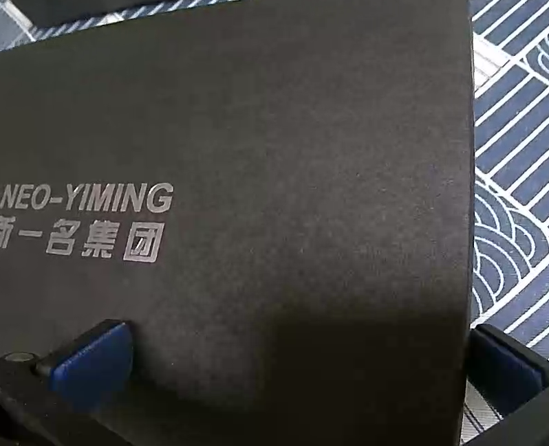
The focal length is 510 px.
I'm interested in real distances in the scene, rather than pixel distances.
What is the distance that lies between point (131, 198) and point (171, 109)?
34mm

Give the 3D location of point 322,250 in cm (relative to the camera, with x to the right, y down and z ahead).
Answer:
(1.3, 0.7, 13.6)

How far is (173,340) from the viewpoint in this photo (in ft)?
0.455

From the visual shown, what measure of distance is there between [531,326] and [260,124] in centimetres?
13.8

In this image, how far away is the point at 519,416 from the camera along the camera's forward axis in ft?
0.226

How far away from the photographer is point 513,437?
0.063 meters

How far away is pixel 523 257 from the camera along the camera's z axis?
20.5cm

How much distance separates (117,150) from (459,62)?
0.117 meters

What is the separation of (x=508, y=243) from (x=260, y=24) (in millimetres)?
139

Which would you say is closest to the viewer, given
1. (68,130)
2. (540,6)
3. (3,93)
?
(68,130)

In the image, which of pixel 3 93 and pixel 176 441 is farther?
pixel 3 93

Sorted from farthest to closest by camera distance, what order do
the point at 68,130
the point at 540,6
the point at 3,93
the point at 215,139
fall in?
1. the point at 540,6
2. the point at 3,93
3. the point at 68,130
4. the point at 215,139

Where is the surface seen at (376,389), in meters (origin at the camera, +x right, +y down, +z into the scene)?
(0.024, 0.040, 0.117)

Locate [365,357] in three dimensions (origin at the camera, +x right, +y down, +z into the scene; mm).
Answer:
(22, 33, 121)

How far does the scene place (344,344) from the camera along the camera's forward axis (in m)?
0.124

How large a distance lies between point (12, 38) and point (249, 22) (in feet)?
1.122

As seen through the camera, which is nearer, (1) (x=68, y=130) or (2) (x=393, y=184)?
(2) (x=393, y=184)

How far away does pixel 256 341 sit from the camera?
13.1 cm

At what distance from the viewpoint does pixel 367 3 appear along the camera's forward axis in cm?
16.5

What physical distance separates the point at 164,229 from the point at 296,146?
0.155ft

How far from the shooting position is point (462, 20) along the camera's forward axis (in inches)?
5.99

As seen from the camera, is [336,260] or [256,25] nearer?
[336,260]

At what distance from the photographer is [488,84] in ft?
0.788
